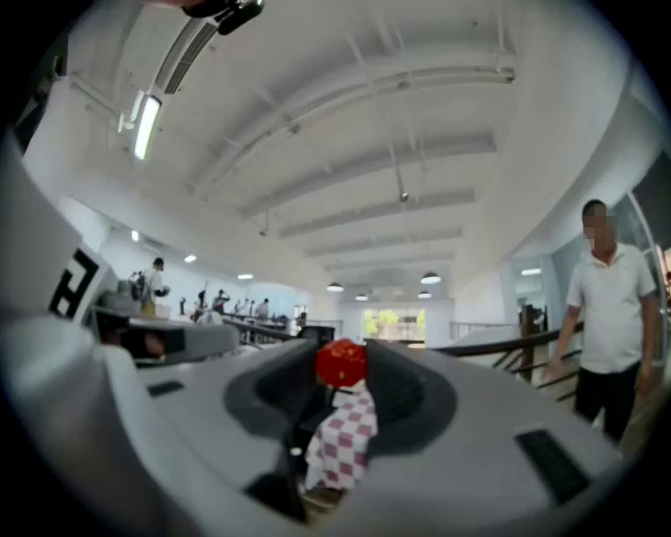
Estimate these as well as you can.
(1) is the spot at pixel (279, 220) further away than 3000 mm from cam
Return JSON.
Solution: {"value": true}
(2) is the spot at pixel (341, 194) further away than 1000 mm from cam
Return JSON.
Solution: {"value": true}
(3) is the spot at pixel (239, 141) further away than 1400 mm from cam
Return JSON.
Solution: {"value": true}
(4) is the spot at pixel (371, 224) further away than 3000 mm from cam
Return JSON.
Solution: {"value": true}
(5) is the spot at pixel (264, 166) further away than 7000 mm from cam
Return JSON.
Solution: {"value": false}
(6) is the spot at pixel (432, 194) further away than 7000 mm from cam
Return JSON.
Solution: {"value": false}
